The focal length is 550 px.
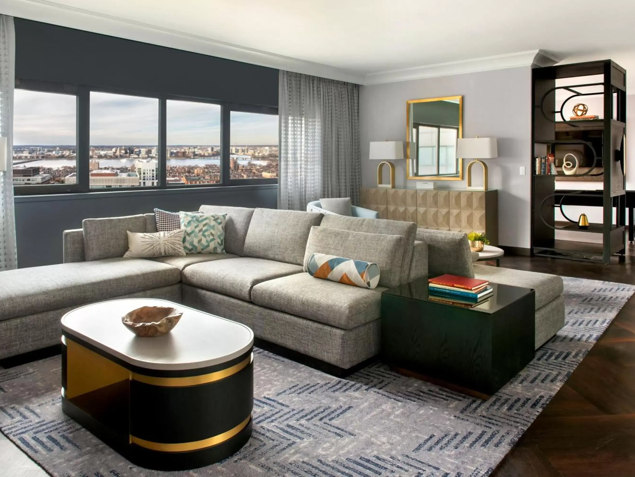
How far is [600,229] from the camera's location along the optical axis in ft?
21.6

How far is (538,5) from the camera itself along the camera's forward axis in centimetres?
462

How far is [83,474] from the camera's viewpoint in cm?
206

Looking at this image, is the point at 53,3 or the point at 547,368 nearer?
the point at 547,368

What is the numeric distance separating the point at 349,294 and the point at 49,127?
3.72 meters

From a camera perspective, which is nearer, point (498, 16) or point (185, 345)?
point (185, 345)

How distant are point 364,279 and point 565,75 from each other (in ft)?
15.9

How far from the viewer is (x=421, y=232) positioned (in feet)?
11.6

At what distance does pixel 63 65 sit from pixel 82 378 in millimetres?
3691

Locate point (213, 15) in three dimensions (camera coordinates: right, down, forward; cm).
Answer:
(-93, -200, 493)

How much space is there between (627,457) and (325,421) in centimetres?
123

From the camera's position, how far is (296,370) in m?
3.10

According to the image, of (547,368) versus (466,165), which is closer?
(547,368)

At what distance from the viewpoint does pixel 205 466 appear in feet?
7.00

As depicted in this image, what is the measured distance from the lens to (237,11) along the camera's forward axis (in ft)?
15.8

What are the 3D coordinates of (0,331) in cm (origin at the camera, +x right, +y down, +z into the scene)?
(-176, 52, 305)

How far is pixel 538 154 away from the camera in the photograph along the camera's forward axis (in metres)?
6.92

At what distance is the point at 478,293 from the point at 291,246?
5.30ft

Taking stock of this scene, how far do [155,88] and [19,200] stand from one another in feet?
6.09

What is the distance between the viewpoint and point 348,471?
6.81 feet

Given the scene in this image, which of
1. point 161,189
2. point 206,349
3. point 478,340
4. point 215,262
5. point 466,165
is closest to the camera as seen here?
point 206,349

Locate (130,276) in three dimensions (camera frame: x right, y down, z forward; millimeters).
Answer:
(-1265, 254, 3719)

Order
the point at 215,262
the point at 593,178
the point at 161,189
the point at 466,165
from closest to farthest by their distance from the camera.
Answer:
the point at 215,262, the point at 161,189, the point at 466,165, the point at 593,178
